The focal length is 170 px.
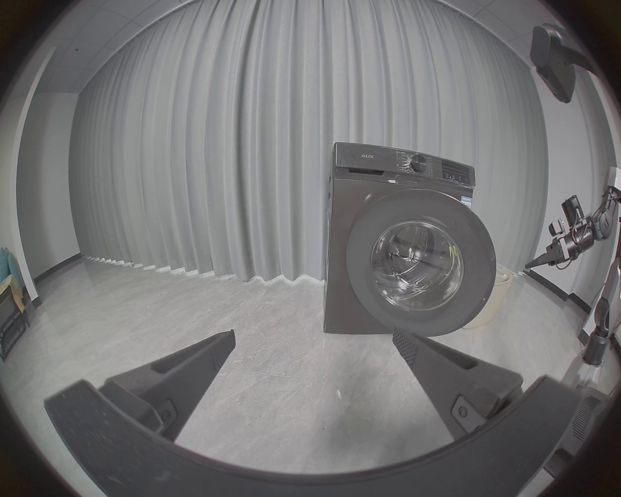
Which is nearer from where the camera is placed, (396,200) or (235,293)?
(396,200)

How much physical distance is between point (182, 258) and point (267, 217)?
85.6 centimetres

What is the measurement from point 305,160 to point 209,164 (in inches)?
26.06

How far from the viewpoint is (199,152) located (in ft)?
3.12

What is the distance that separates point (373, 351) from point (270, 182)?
3.726 feet

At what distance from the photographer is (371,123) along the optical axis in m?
0.88

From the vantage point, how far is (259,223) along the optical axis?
1.10m

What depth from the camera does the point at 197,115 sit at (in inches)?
33.49

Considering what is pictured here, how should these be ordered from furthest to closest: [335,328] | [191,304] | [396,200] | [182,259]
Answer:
[182,259] > [191,304] > [335,328] > [396,200]

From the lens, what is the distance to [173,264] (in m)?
1.28

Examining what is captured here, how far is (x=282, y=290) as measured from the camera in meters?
1.16

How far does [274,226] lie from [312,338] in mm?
766

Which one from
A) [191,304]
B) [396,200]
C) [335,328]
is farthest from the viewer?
[191,304]

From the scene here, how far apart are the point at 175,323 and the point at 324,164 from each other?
1295mm

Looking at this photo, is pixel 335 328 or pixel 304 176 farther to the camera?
pixel 304 176

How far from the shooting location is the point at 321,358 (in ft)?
2.15

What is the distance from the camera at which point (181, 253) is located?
47.40 inches

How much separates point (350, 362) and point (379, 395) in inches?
7.31

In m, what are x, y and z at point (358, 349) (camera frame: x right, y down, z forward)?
(0.226, 0.473, 0.696)

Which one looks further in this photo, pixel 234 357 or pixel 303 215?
pixel 303 215

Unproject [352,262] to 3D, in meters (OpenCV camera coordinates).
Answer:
(0.156, 0.054, 0.601)

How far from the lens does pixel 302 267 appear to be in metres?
1.26

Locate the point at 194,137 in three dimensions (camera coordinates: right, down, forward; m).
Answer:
(-0.815, -0.789, 0.910)
